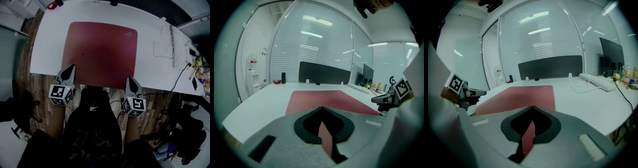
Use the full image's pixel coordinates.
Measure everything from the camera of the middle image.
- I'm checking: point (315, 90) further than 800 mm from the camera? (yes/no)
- No
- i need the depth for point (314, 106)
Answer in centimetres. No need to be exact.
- Approximately 22 cm
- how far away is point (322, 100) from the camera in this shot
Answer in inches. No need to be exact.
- Approximately 11 in
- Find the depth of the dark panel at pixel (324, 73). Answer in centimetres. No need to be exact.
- Approximately 61 cm
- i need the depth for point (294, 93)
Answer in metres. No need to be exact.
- Approximately 0.31 m
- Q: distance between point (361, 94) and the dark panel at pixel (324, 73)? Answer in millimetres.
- Approximately 500 mm
